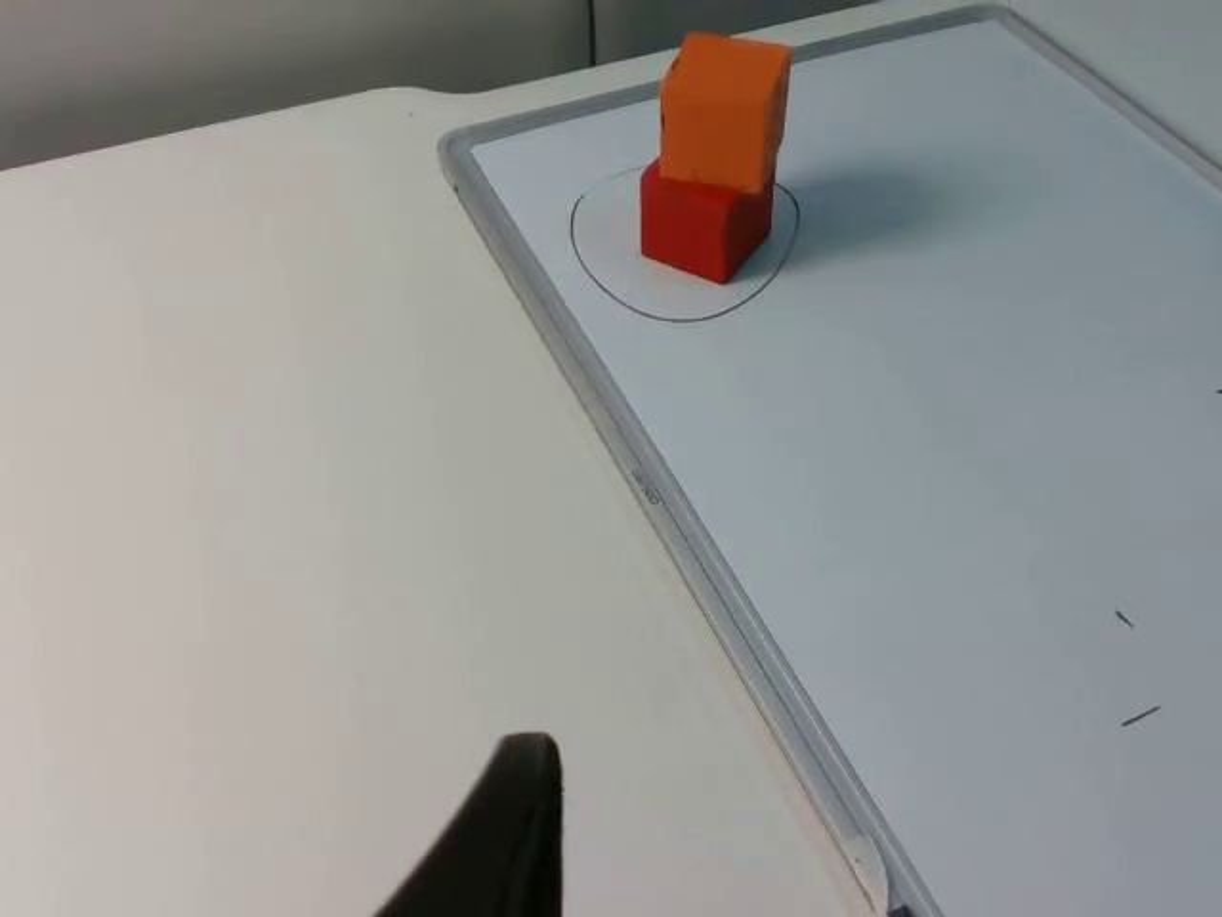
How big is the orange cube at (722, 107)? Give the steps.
Physical size ≈ 6.6 cm
Edge pixels: (710, 184), (733, 39)
Apparent size = sqrt((733 - 710)^2 + (184 - 39)^2) = 147 px
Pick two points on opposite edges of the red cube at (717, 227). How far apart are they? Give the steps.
Physical size ≈ 6.8 cm
Edge pixels: (643, 214), (767, 236)
Apparent size = sqrt((767 - 643)^2 + (236 - 214)^2) = 126 px
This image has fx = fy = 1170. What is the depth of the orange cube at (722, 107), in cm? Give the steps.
Distance = focal length * physical size / apparent size = 1170 * 6.6 / 147 = 52.5 cm
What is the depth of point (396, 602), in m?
0.474
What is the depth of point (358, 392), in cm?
55.5
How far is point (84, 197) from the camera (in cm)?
66.1
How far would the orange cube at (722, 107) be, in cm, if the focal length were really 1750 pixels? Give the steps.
Distance = focal length * physical size / apparent size = 1750 * 6.6 / 147 = 78.6 cm
